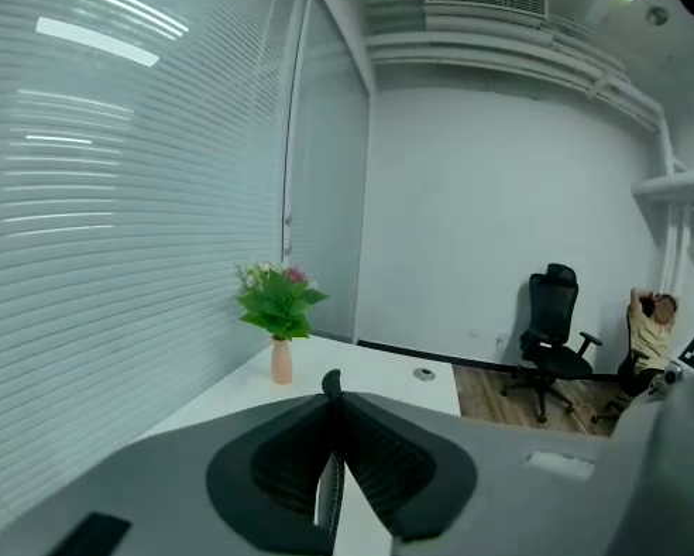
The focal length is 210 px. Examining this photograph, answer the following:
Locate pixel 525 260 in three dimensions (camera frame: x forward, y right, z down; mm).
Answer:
(1658, 1650, -169)

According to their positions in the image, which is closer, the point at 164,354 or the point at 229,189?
the point at 164,354

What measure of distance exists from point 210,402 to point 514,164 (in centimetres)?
255.3

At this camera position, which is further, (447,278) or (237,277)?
(447,278)

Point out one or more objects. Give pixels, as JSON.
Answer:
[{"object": "office chair", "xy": [553, 340]}, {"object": "thin strip", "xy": [335, 494]}]

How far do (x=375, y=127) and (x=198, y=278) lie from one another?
2.07 meters

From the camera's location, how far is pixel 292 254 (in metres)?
0.82

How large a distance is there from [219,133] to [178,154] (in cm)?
13.7

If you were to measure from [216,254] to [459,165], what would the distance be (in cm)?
202.8

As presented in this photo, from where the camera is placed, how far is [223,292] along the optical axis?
52.3 centimetres

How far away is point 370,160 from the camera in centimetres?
185.0

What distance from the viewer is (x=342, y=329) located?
5.317 feet

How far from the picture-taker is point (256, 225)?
615 millimetres

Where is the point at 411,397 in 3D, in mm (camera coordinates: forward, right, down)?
(504, 170, 311)

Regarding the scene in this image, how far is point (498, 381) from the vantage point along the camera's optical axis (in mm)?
1706

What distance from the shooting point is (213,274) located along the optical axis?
487 millimetres

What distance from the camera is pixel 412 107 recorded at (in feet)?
5.55

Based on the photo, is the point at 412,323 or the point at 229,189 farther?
the point at 412,323
